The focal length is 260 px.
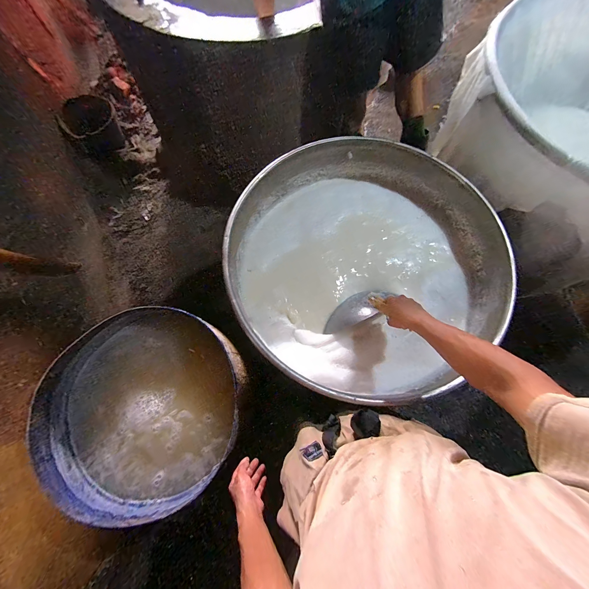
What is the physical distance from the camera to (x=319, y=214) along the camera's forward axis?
0.916 metres

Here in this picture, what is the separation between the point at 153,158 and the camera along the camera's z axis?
164.0 cm

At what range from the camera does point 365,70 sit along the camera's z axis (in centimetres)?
95.9

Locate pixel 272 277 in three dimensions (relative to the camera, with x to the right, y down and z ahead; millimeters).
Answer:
(-69, -53, 824)

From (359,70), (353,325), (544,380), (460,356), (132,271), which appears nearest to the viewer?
(544,380)

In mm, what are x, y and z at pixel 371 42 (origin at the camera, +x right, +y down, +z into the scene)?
(269, -881, 900)

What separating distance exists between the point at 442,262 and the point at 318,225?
42.8 centimetres

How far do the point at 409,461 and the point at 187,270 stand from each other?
5.110 feet

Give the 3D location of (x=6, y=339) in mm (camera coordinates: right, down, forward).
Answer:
(-1005, 158, 895)

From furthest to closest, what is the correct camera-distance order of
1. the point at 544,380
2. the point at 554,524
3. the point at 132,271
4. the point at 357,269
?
the point at 132,271, the point at 357,269, the point at 544,380, the point at 554,524

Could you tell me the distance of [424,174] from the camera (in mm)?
832

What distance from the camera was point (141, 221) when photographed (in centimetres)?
159.1

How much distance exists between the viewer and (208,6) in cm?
140.8

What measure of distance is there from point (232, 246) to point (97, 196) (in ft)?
4.291

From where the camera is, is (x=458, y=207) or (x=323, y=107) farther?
(x=323, y=107)

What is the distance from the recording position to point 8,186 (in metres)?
1.120

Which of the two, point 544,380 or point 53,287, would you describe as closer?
point 544,380

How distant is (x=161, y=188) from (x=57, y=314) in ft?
3.186

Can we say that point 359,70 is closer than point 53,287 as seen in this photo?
Yes

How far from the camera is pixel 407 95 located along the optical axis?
992 mm

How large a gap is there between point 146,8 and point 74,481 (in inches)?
60.72

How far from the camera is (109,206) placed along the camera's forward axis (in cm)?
156.3

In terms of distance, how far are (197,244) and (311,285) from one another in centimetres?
106.1
